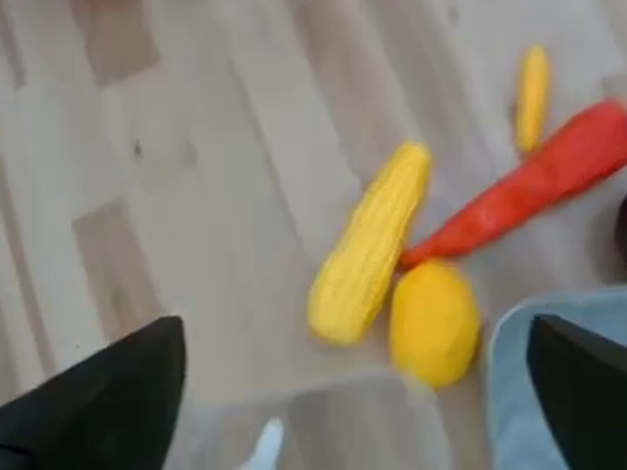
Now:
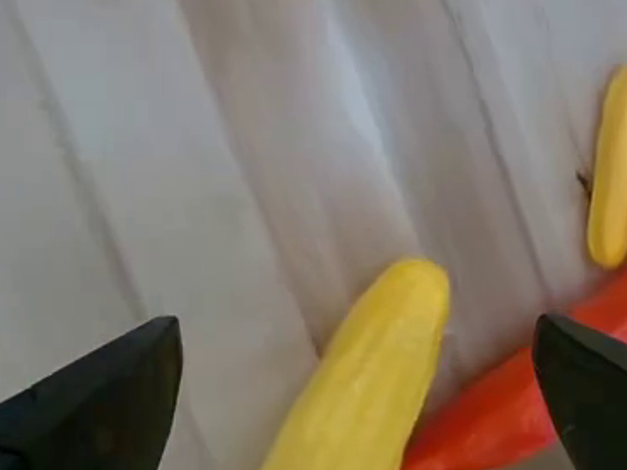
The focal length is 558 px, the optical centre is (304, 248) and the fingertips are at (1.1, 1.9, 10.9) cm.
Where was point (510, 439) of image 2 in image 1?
[466, 231]
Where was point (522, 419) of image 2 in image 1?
[472, 220]
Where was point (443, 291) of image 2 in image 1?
[427, 156]
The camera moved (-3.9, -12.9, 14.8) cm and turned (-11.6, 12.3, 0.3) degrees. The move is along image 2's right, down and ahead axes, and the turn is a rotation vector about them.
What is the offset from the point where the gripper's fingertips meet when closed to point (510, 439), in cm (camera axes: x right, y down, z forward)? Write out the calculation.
Same point in image 1: (466, 231)
Lens distortion: small
With the camera's turn undone = (466, 231) rotated by (11.6, -12.3, -0.3) degrees = (344, 118)
Shift in y = 118 - 439 = -321 px
Pixels from centre = 118 - 248 = -130 px
Depth = (focal length × move down - pixels from centre × move ahead) / shift = (558 × (-12.9) - (-130) × 14.8) / (-321) = (-7198.2 - (-1924)) / (-321) = -5274.2 / (-321) = 16.4 cm
Right of the camera = (x - centre x) × depth / focal length = (510 - 304) × 16.4 / 558 = 6.1 cm
Down from the camera = (y - centre y) × depth / focal length = (439 - 248) × 16.4 / 558 = 5.6 cm
From the fingertips = (right, down, depth) - fingertips = (6.1, 5.6, 16.4) - (1.1, 1.9, 10.9) = (5.0, 3.7, 5.5) cm
Would closing now pinch that exact spot? no
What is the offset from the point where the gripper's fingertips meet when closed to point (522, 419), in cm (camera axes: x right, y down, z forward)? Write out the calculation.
Same point in image 1: (472, 220)
Lens distortion: small
With the camera's turn undone = (472, 220) rotated by (11.6, -12.3, -0.3) degrees = (350, 107)
Shift in y = 107 - 419 = -312 px
Pixels from centre = 107 - 248 = -141 px
Depth = (focal length × move down - pixels from centre × move ahead) / shift = (558 × (-12.9) - (-141) × 14.8) / (-312) = (-7198.2 - (-2086.8)) / (-312) = -5111.4 / (-312) = 16.4 cm
Right of the camera = (x - centre x) × depth / focal length = (522 - 304) × 16.4 / 558 = 6.4 cm
Down from the camera = (y - centre y) × depth / focal length = (419 - 248) × 16.4 / 558 = 5.0 cm
From the fingertips = (right, down, depth) - fingertips = (6.4, 5.0, 16.4) - (1.1, 1.9, 10.9) = (5.3, 3.1, 5.5) cm
Would closing now pinch that exact spot? no
